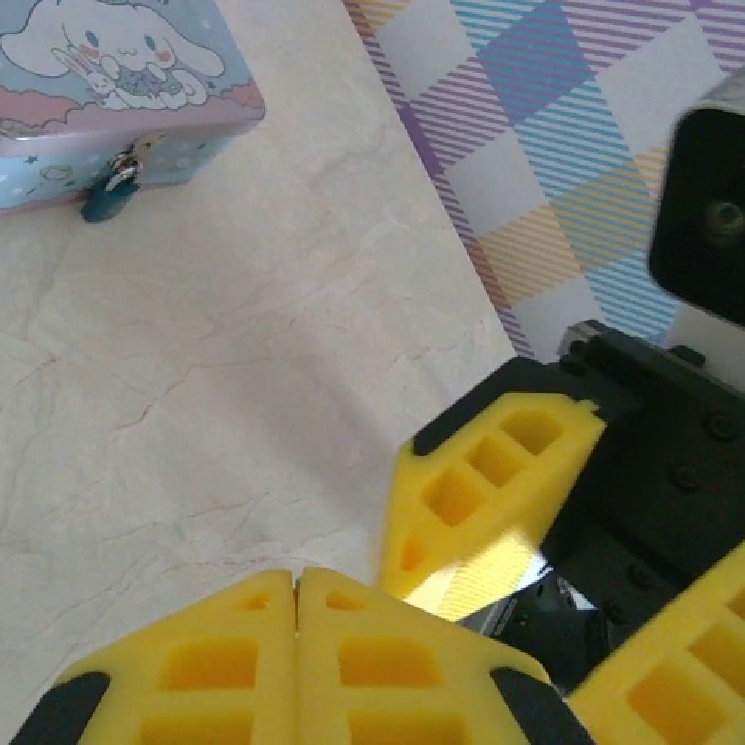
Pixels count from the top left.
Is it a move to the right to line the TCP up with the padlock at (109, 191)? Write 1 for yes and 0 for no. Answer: 0
